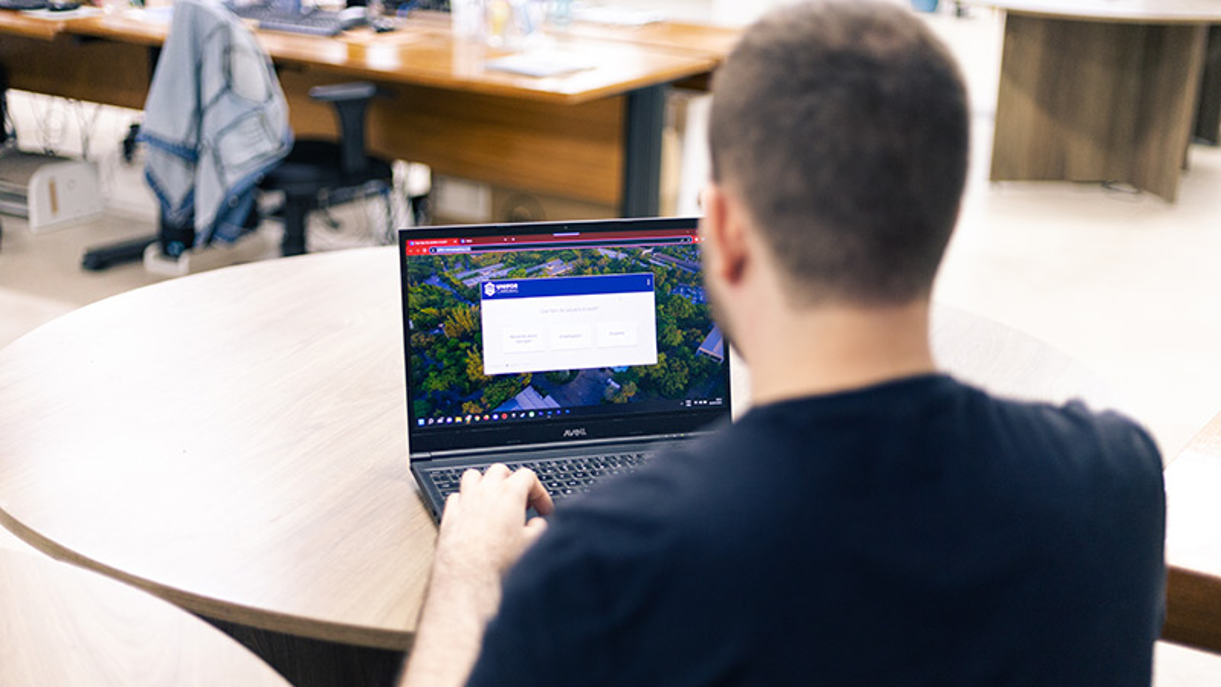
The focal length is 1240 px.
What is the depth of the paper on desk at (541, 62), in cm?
347.7
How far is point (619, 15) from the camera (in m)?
4.598
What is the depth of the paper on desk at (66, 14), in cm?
411.9
